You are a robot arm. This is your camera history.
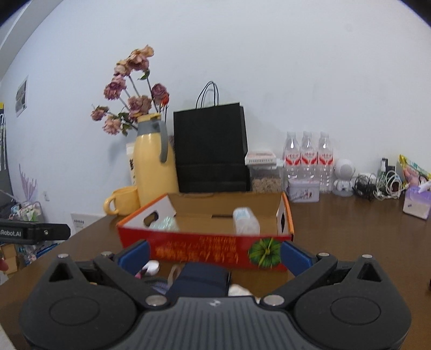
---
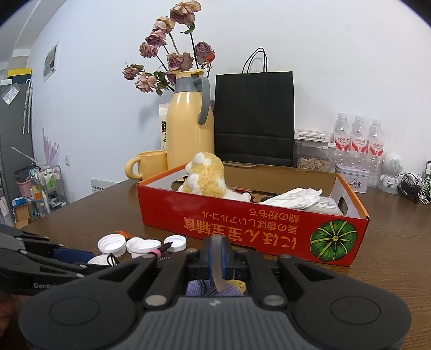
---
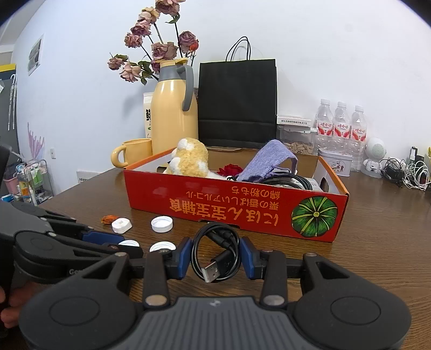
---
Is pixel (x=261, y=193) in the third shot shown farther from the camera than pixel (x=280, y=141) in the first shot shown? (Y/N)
N.
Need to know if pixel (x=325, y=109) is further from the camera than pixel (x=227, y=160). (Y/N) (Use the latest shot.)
Y.
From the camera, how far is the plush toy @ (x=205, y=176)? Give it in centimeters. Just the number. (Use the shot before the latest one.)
27.1
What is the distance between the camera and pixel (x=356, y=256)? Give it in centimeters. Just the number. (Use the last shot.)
20.2
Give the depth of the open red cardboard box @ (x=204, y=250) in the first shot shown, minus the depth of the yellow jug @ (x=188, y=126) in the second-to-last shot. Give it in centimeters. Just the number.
-17.9
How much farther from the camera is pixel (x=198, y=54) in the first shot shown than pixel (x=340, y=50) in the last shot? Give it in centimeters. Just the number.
22.2
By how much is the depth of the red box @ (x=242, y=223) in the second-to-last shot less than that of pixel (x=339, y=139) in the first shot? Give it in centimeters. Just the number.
39.3
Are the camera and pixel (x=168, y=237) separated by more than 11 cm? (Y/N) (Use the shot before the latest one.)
Y.
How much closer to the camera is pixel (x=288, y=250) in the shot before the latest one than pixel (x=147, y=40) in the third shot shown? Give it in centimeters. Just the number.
43.1
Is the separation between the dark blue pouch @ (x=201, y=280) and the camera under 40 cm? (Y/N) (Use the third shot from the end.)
Y.
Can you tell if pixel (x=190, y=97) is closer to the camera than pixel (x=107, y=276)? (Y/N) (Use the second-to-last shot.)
N.
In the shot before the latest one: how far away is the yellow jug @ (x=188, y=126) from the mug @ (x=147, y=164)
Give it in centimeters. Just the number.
16.5
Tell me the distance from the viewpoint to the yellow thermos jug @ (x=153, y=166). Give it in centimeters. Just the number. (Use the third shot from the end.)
58.4
